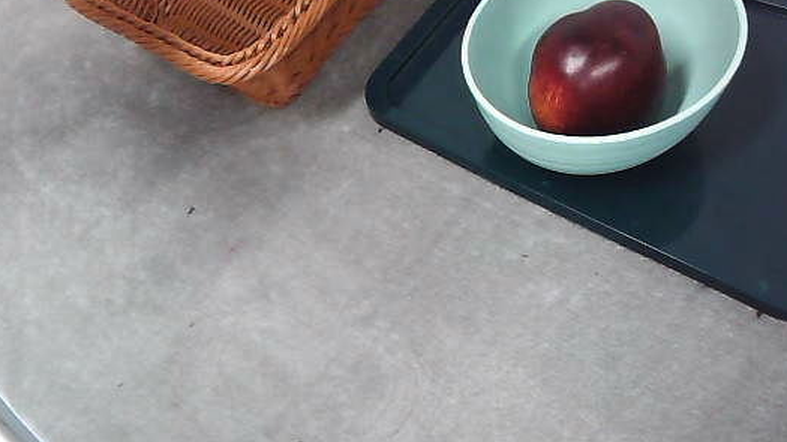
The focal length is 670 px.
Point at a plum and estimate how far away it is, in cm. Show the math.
Location: (598, 65)
Opposite edges: (531, 68), (664, 68)
Span in the image = 664 - 531 = 133 px
True span ≈ 5.8 cm
Depth = focal length · true span / span in the image = 670 · 5.8 / 133 = 29.2 cm
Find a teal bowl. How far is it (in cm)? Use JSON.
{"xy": [604, 143], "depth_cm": 28.4}
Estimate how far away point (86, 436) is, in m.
0.360
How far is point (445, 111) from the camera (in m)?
0.382
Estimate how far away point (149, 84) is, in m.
0.462
